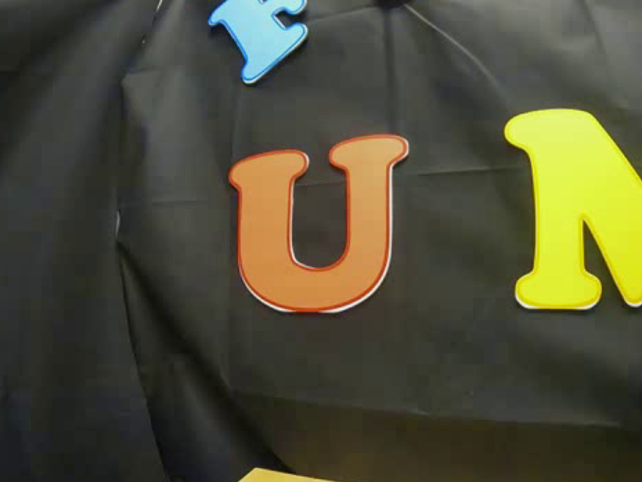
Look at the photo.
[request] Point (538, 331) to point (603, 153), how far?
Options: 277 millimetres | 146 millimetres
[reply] 277 millimetres
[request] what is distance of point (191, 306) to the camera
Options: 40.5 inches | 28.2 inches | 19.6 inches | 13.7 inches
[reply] 28.2 inches
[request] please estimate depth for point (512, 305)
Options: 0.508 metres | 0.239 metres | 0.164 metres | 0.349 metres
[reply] 0.508 metres
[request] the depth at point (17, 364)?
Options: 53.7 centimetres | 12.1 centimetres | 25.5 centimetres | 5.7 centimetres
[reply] 53.7 centimetres
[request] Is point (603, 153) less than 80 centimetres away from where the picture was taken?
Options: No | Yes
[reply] Yes
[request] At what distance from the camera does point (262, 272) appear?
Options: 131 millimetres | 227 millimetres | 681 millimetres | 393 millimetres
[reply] 681 millimetres
